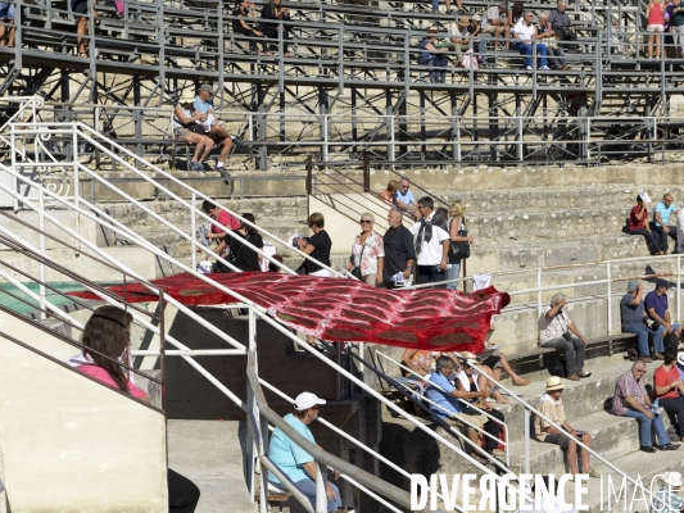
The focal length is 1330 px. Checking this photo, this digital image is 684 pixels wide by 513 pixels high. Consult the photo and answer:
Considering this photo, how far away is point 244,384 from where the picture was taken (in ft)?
35.2

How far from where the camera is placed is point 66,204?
1010 centimetres

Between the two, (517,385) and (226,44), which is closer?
(517,385)

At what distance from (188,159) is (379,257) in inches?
207

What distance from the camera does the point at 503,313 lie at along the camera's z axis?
15461mm

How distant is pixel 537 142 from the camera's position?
75.1 ft

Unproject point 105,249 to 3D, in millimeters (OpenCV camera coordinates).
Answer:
(-2024, -61, 11418)

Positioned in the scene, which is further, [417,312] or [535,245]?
[535,245]

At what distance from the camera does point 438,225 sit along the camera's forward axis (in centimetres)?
1539

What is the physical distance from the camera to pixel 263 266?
42.8ft

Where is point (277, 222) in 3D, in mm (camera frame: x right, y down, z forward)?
(-838, -444, 17372)

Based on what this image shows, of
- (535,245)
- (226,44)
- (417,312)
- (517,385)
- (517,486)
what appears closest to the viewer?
(417,312)

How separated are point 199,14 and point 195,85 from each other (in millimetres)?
1275

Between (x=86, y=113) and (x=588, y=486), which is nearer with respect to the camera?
(x=588, y=486)

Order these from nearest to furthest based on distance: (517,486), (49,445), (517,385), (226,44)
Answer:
(49,445) → (517,486) → (517,385) → (226,44)

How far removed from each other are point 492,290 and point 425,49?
46.0ft

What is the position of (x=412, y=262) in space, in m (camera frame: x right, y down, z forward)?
(0.75, 0.06, 14.07)

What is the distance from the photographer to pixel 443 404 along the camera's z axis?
12.6 metres

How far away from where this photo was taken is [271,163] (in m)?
22.0

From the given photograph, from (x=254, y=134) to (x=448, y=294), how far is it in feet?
41.8

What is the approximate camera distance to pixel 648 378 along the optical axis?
15938mm

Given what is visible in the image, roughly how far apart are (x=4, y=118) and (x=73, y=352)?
1089cm

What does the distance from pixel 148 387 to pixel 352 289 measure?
216 centimetres
